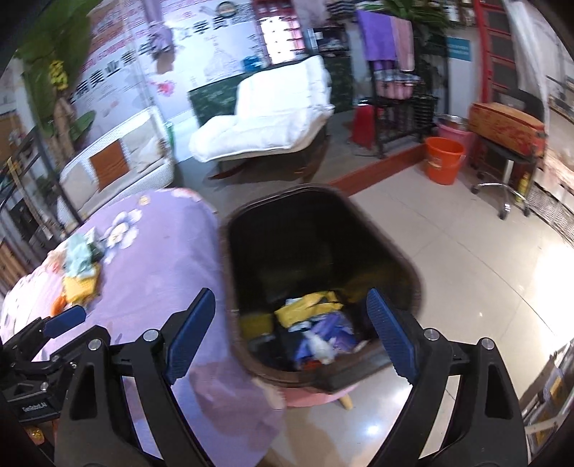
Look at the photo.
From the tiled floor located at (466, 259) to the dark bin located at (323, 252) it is 3 feet.
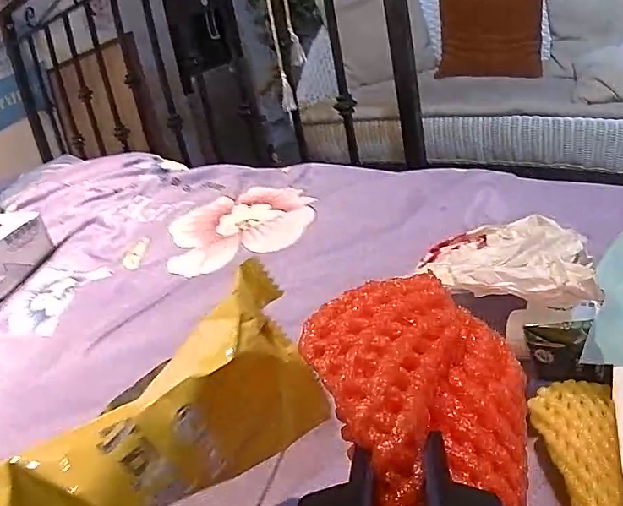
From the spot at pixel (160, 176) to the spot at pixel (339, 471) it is 2 feet.
